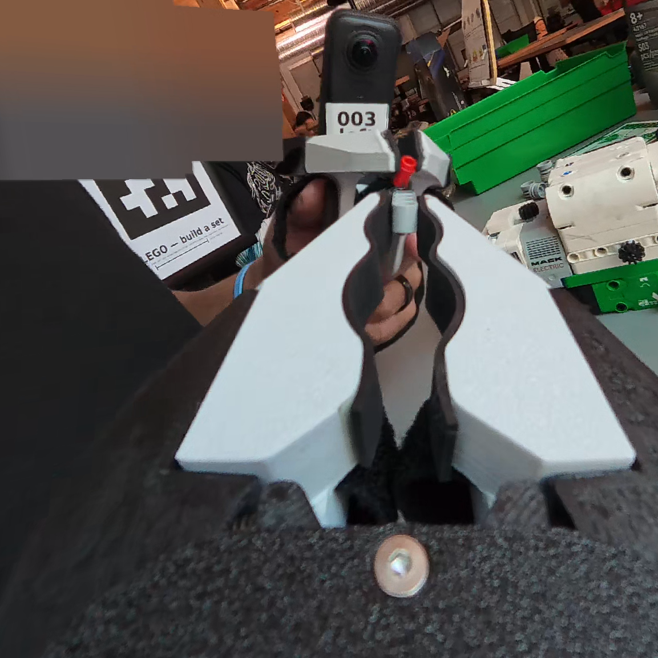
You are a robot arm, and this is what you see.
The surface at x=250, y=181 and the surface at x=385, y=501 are 91.6 cm apart.
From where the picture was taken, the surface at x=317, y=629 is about 5.2 cm away.
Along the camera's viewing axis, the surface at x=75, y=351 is 26.5 cm out.
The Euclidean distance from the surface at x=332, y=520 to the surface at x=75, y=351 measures 15.6 cm.
